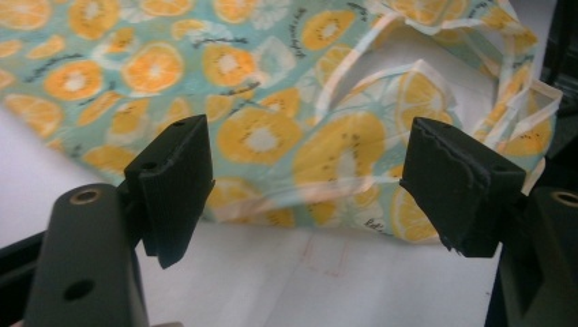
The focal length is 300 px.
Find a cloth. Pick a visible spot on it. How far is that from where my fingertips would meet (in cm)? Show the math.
Where the fingertips would meet: pixel (302, 150), depth ≈ 10.8 cm
Cloth: pixel (119, 66), depth ≈ 24.2 cm
Forward = object depth - fingertip depth = 24.2 - 10.8 = 13.4 cm
Right of the fingertips ≈ -14.4 cm
Down from the fingertips ≈ -7.6 cm
Straight-line distance = √(forward² + right² + down²) = √(13.4² + (-14.4)² + (-7.6)²) = 21.1 cm
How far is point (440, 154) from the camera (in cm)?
9.0
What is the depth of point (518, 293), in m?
0.067
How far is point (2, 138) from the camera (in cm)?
22.1
